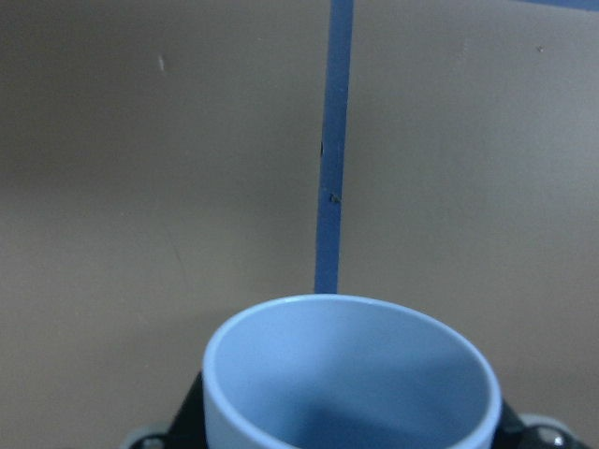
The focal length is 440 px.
The cup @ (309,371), left or right of the fingertips, and how much?
=> About 0.9 cm to the left, I think.
vertical offset of the cup from the tool axis in the gripper frame?
=> 0.9 cm up relative to the gripper axis.
